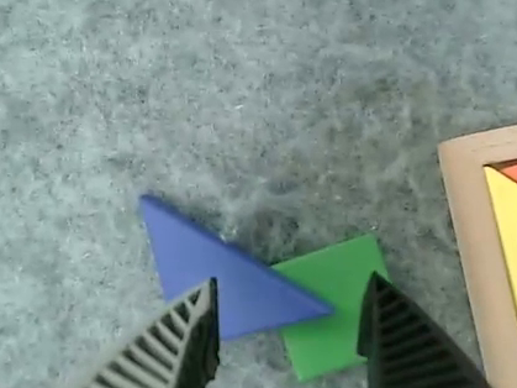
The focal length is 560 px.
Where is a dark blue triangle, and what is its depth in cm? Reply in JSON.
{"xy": [258, 299], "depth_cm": 15.7}
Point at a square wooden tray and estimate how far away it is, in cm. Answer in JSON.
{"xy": [464, 155], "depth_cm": 17.1}
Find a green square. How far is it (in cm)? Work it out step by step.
Position in the image: (321, 345)
Edges: (317, 251), (355, 364)
Span in pixels = √((355 − 317)² + (364 − 251)²) = 119 px
Physical span ≈ 3.5 cm
Distance = focal length × physical span ÷ span in pixels = 560 × 3.5 ÷ 119 = 16.5 cm
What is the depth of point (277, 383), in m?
0.17
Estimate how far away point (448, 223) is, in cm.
17.8
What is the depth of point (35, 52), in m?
0.18
